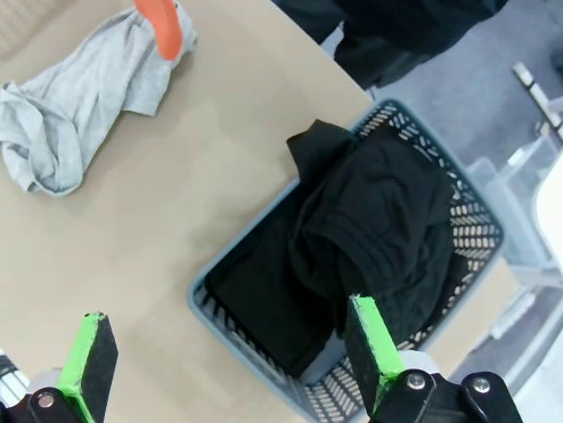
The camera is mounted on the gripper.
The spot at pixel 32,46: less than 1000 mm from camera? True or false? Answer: True
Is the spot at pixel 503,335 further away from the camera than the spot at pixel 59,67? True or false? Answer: True
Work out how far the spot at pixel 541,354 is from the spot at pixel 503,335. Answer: 254 mm
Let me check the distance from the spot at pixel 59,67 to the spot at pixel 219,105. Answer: 219 mm
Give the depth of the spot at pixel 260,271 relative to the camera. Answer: 397 mm
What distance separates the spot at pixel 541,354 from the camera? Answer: 1532 mm
